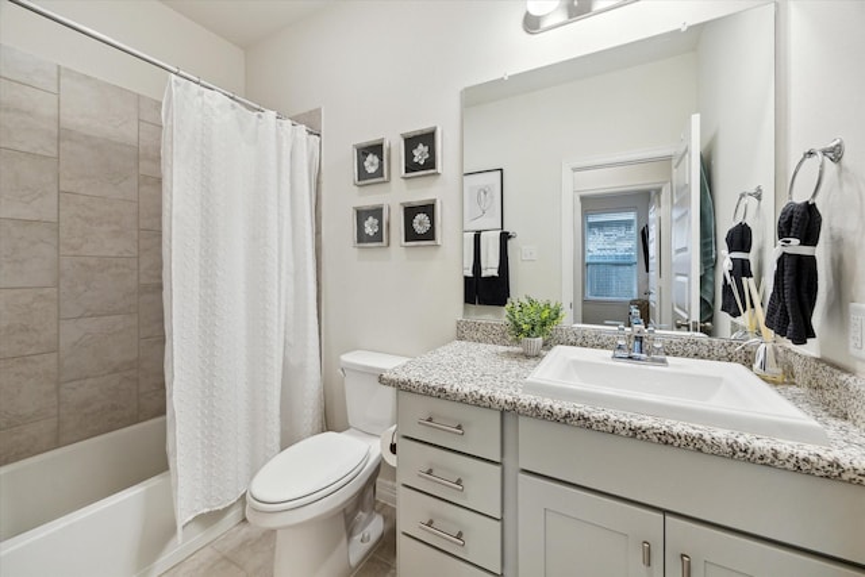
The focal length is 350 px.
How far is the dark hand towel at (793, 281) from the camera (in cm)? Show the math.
Edge pixels: (800, 201), (792, 343)
Physical span ≈ 33.5 cm
Span in the image = √((800 - 792)² + (343 - 201)²) = 142 px
Distance from the camera = focal length × physical span / span in the image = 350 × 33.5 / 142 = 82.6 cm
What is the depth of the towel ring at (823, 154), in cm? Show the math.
Edge pixels: (833, 140), (792, 201)
Physical span ≈ 17.4 cm
Span in the image = √((833 - 792)² + (201 - 140)²) = 73 px
Distance from the camera = focal length × physical span / span in the image = 350 × 17.4 / 73 = 83.4 cm
